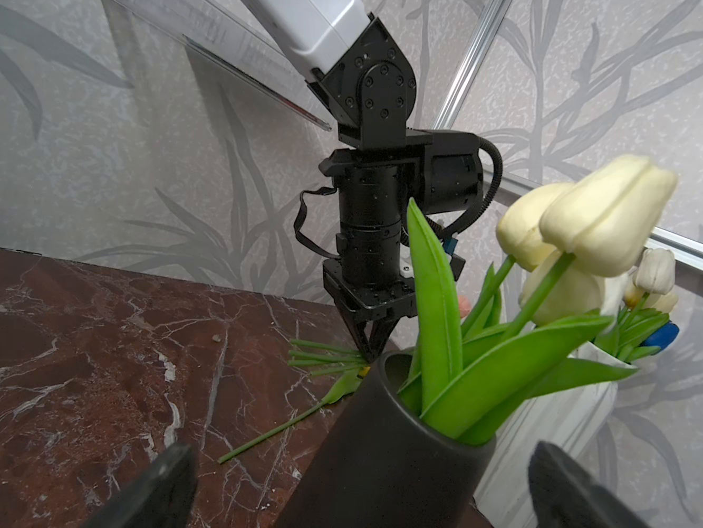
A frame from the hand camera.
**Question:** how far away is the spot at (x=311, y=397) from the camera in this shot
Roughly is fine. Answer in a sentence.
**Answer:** From the viewpoint of this photo, the spot at (x=311, y=397) is 0.50 m away.

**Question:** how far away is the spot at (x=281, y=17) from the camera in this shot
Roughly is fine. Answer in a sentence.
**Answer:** From the viewpoint of this photo, the spot at (x=281, y=17) is 0.23 m away.

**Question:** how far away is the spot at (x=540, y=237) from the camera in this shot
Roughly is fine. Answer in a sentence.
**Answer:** From the viewpoint of this photo, the spot at (x=540, y=237) is 0.16 m away.

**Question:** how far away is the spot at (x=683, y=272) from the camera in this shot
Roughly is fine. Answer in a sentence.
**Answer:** From the viewpoint of this photo, the spot at (x=683, y=272) is 0.48 m away.

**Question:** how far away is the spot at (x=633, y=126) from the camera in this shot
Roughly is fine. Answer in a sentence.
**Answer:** From the viewpoint of this photo, the spot at (x=633, y=126) is 0.55 m away.

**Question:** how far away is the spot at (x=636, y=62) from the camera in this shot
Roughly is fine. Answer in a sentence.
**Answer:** From the viewpoint of this photo, the spot at (x=636, y=62) is 0.56 m away.

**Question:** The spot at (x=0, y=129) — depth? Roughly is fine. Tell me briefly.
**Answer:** The scene depth at the spot at (x=0, y=129) is 0.49 m.

